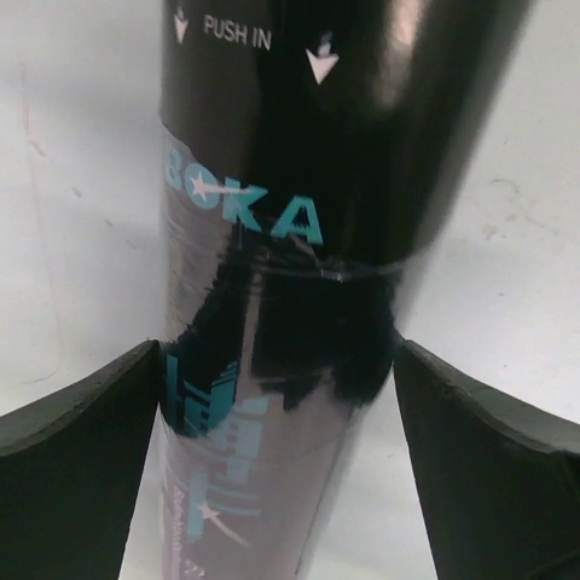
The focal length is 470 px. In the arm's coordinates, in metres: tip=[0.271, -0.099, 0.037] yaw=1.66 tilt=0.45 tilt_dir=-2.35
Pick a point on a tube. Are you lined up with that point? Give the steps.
Tube: pixel (322, 120)
Where the gripper would land: (278, 349)
Gap right in the picture: about 0.018 m
Gap up in the picture: about 0.074 m
Picture right, in the arm's axes = (cos(yaw), sin(yaw)) = (cos(1.66), sin(1.66)) = (-0.089, 0.996)
Picture up, in the arm's axes = (-sin(yaw), cos(yaw)) = (-0.996, -0.089)
Move = gap right * picture right + gap up * picture up = 0.018 * (-0.089, 0.996) + 0.074 * (-0.996, -0.089) = (-0.075, 0.011) m
Target = tip + move = (0.271, -0.099) + (-0.075, 0.011) = (0.196, -0.088) m
Distance to move = sqrt((-0.075)^2 + 0.011^2) = 0.076 m
Lined up (within 0.02 m)? 0.076 >= 0.02, so no
